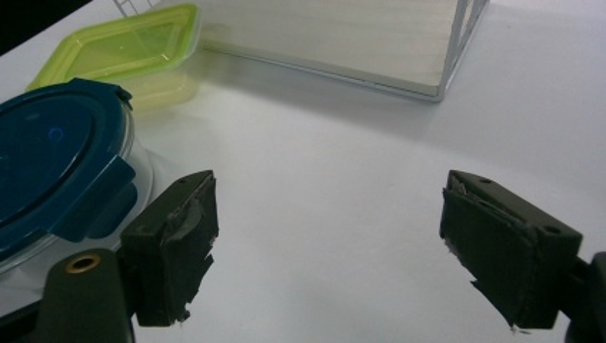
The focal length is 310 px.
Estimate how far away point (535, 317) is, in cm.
6.7
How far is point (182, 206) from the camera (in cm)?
7.6
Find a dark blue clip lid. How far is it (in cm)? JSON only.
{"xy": [53, 160], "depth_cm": 18.1}
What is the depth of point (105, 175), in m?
0.173
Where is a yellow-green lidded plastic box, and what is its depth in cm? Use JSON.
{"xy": [122, 49], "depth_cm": 29.9}
